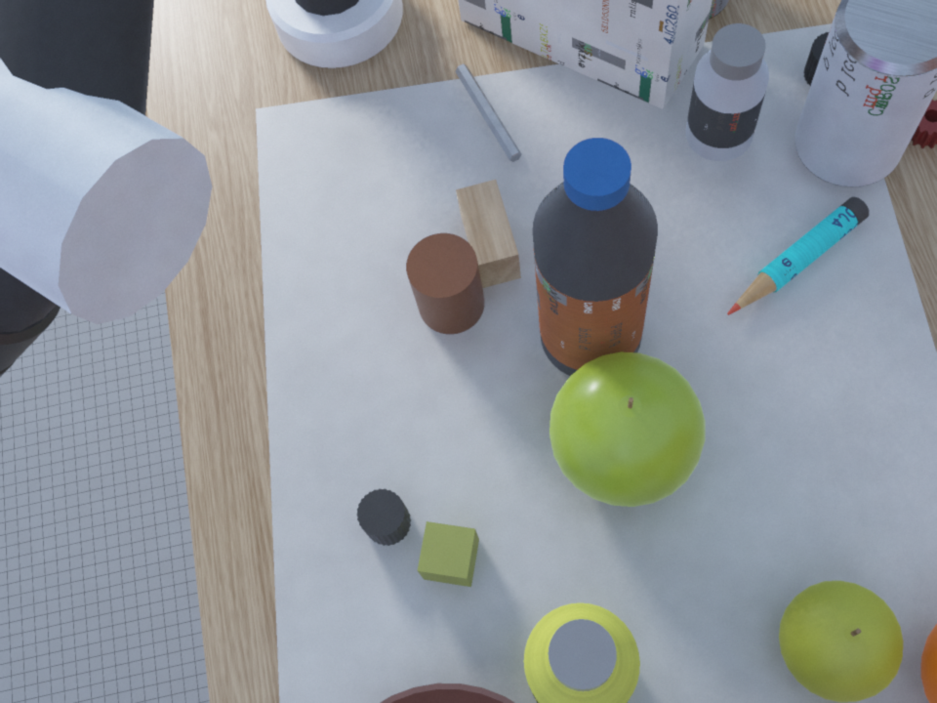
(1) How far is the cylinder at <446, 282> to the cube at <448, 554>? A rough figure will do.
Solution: Approx. 152 millimeters.
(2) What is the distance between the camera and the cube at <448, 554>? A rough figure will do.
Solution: Approx. 578 millimeters.
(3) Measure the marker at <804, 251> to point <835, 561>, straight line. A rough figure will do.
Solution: Approx. 183 millimeters.
